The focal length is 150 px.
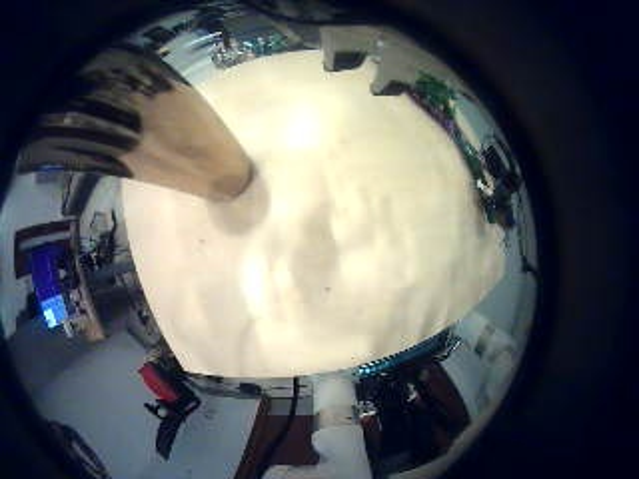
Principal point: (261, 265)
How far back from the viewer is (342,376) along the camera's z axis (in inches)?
10.76

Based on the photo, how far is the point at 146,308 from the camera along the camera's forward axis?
1.466m

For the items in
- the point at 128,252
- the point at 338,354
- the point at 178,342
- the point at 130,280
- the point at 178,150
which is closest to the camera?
the point at 178,150

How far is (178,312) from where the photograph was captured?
322 mm

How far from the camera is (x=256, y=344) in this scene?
0.294m

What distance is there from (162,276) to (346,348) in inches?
17.06

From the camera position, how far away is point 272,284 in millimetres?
262

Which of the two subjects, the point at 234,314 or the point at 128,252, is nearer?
the point at 234,314

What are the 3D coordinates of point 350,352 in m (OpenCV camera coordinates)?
(0.182, 0.180, 0.255)

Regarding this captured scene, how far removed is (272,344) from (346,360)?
165mm

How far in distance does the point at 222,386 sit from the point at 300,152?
2136 millimetres

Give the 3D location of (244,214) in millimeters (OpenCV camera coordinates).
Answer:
(-31, -88, 249)

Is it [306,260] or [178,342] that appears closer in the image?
[306,260]

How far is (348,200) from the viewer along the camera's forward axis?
0.691 ft

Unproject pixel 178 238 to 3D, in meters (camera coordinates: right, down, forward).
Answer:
(-0.175, -0.057, 0.285)

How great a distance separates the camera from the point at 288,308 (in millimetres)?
265

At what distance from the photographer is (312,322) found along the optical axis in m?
0.260

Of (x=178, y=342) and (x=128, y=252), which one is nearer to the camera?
(x=178, y=342)

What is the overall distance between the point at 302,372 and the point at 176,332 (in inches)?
12.78

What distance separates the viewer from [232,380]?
1.400 m

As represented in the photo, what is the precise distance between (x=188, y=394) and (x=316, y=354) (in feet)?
4.705

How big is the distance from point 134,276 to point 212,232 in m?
1.810

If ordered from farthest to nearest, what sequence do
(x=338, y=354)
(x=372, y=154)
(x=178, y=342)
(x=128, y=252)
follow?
1. (x=128, y=252)
2. (x=178, y=342)
3. (x=338, y=354)
4. (x=372, y=154)
